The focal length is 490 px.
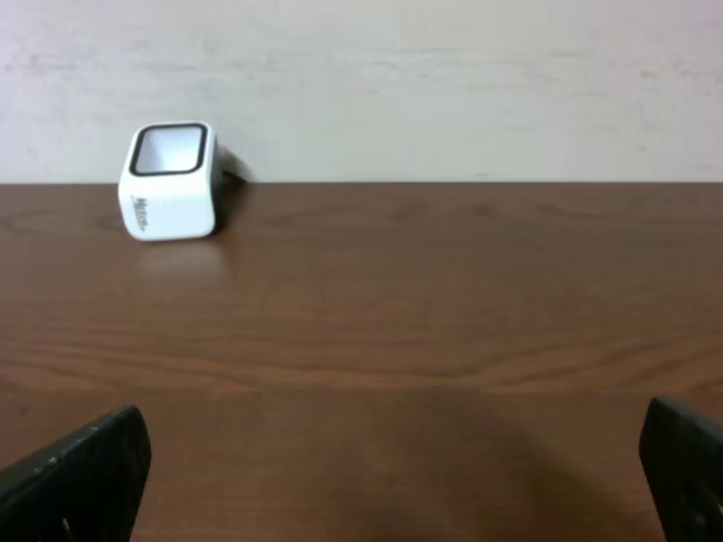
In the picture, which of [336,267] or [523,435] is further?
[336,267]

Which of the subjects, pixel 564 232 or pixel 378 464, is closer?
pixel 378 464

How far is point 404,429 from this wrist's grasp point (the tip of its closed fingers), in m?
0.22

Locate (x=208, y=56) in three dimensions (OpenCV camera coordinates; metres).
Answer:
(-0.171, -0.242, 0.556)

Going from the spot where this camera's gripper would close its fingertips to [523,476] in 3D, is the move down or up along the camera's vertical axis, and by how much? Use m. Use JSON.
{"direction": "down", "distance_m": 0.084}

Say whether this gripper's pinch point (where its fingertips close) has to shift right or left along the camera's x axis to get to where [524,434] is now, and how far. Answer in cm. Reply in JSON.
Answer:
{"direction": "right", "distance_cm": 9.7}

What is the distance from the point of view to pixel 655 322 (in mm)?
380

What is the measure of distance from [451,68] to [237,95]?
9.84 inches

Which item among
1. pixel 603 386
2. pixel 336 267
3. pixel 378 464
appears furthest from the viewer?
pixel 336 267

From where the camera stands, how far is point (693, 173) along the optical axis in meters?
0.60

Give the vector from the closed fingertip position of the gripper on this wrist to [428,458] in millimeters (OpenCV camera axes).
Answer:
(35, 77, 194)

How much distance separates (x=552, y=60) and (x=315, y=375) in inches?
17.31

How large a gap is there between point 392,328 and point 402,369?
0.148 feet

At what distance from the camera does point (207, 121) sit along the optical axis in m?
0.60

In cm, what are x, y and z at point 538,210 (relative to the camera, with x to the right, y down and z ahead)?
(20.5, -7.0, 55.3)

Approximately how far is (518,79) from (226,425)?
0.48 m

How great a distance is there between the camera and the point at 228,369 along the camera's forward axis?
1.171 feet

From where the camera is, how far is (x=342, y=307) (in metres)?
0.41

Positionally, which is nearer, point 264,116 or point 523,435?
point 523,435

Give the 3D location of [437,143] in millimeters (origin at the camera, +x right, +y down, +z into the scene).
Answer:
(94, -156, 596)

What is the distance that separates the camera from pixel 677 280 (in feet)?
1.41

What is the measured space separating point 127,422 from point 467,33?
21.52 inches

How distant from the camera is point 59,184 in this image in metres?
0.65

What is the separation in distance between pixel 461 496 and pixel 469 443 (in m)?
0.04

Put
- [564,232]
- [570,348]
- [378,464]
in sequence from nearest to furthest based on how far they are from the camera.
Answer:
1. [378,464]
2. [570,348]
3. [564,232]

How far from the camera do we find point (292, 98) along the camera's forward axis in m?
0.58

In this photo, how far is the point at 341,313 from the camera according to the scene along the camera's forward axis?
40.7 cm
